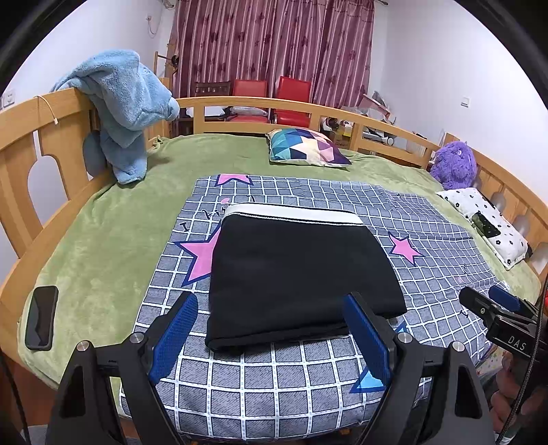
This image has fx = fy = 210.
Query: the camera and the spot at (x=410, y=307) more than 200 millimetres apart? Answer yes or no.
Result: Yes
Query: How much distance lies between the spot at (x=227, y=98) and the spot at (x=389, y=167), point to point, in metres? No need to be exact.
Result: 0.99 metres
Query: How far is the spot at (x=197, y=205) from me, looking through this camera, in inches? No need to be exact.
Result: 20 inches
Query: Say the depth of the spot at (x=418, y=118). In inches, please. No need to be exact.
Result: 56 inches
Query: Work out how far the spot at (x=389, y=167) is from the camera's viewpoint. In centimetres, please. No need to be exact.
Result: 106 centimetres
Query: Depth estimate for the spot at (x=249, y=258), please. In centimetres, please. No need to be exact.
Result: 34 centimetres
